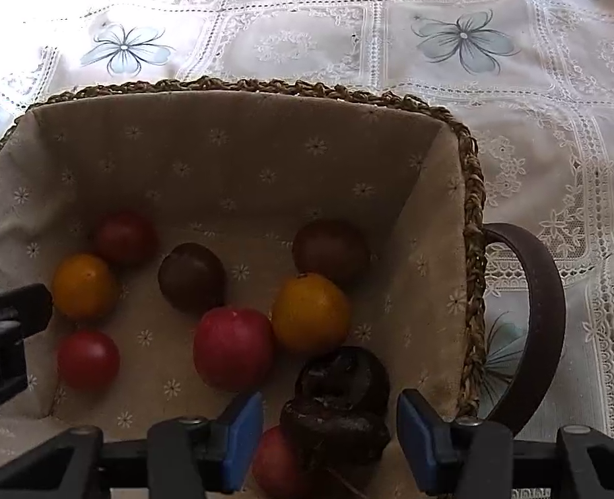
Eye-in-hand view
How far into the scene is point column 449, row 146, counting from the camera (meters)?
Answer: 0.190 meters.
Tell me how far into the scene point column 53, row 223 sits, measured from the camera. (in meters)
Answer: 0.252 meters.
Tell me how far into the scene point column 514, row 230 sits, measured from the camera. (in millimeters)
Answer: 157 millimeters.
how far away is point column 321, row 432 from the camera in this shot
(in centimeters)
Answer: 17.9 centimeters.
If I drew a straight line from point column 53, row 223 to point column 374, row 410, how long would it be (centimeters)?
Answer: 19.9 centimeters.
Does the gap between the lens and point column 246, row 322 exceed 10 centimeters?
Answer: Yes.
